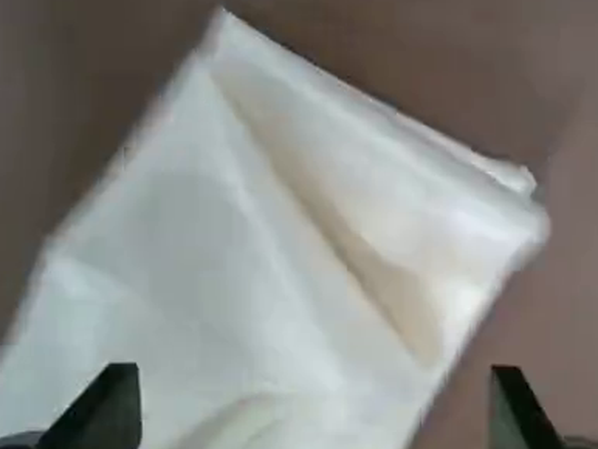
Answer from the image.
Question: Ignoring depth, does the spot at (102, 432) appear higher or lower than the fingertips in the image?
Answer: Lower.

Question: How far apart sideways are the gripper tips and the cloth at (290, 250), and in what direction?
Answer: Left 2.4 centimetres.

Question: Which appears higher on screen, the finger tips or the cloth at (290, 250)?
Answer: The cloth at (290, 250).

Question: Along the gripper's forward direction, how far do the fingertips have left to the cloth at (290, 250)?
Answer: 14.9 centimetres.

